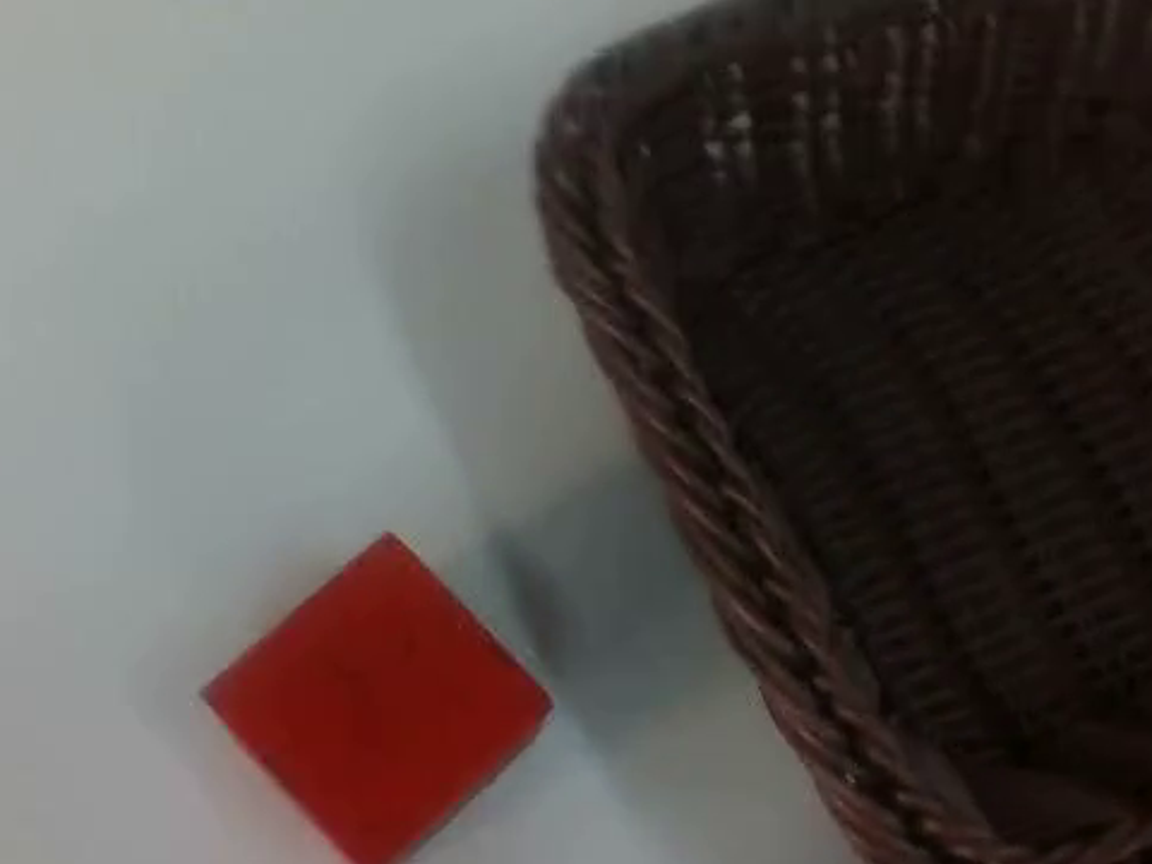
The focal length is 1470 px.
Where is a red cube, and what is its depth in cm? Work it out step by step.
Location: (380, 704)
Opposite edges: (295, 611), (467, 798)
Size in pixels = √((467 - 295)² + (798 - 611)²) = 254 px
True size ≈ 4.9 cm
Depth = focal length · true size / size in pixels = 1470 · 4.9 / 254 = 28.4 cm
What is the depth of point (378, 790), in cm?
27.5
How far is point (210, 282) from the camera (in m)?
0.353
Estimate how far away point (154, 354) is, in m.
0.348
